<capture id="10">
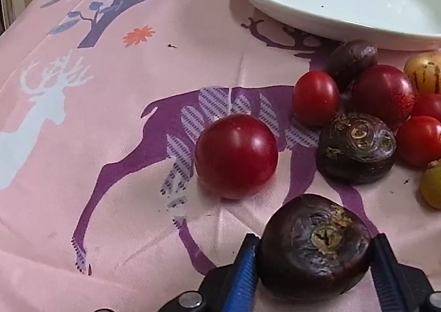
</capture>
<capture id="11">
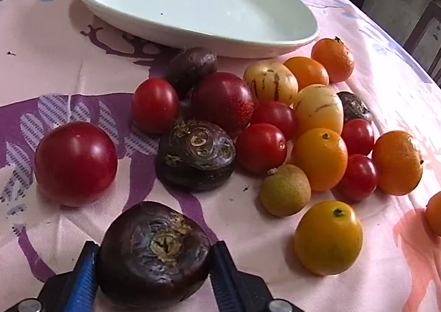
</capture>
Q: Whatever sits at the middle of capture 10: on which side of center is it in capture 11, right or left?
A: left
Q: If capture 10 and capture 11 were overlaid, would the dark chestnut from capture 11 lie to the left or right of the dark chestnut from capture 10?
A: left
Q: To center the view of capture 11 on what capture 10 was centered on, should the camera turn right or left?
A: left
